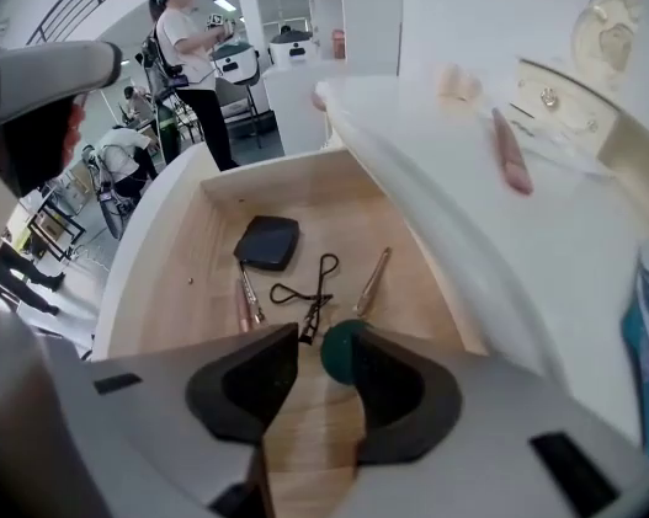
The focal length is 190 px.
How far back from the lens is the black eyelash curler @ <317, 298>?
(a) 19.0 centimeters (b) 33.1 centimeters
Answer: a
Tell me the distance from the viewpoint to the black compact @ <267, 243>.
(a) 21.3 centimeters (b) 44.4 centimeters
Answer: a
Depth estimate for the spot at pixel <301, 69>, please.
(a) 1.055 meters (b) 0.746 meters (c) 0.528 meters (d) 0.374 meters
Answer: c
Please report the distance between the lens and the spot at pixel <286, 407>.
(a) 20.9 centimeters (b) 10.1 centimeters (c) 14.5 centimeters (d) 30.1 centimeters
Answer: c
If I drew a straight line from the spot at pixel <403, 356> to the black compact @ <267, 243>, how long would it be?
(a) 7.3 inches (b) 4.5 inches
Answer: a
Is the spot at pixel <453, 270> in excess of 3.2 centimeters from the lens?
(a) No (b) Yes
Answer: b
